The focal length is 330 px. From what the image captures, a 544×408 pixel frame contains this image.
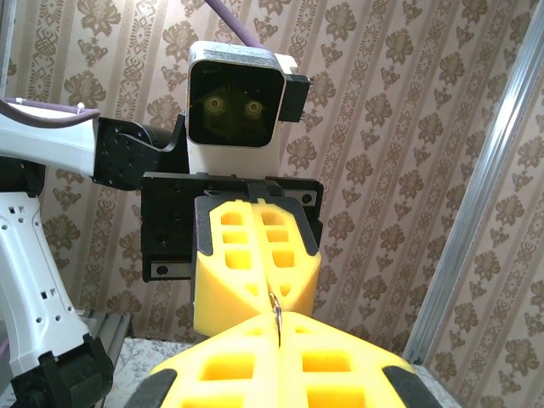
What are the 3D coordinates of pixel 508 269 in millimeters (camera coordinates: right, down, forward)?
(511, 142, 716)

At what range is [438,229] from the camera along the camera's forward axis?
82.7 cm

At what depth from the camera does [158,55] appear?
0.598m

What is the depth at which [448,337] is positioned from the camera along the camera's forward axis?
2.699 feet

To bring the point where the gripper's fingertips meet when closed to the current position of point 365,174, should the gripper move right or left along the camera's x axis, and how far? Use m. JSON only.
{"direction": "right", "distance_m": 0.203}

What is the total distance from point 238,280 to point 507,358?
807 millimetres

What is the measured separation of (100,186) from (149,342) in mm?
312

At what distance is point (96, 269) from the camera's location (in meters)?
0.661

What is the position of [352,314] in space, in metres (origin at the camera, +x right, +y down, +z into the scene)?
(0.195, 0.276, 0.829)

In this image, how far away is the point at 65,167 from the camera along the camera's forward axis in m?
0.298

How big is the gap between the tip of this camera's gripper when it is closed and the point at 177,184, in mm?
96

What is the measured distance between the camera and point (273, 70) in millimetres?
145

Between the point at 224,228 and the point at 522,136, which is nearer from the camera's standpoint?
the point at 224,228

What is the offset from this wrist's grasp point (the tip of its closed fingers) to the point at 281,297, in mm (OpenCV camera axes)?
(1, -3, 23)

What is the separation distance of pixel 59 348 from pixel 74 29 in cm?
51.1

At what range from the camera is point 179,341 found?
0.737 metres

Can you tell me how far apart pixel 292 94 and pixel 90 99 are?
56.5cm

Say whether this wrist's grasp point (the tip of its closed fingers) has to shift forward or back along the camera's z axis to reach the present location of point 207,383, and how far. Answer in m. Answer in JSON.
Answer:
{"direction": "back", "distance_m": 0.034}

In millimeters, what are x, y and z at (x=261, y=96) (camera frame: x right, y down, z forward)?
(-6, -50, 155)

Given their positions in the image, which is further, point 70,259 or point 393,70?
point 393,70

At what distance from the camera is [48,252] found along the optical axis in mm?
384

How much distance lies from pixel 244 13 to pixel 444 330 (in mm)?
867

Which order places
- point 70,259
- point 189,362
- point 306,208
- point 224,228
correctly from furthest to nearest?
point 70,259, point 306,208, point 224,228, point 189,362

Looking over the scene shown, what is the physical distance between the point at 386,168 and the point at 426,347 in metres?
0.496

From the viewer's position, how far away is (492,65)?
75.4cm

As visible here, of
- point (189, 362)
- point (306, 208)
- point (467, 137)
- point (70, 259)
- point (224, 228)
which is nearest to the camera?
point (189, 362)

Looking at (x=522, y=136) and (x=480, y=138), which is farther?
(x=480, y=138)
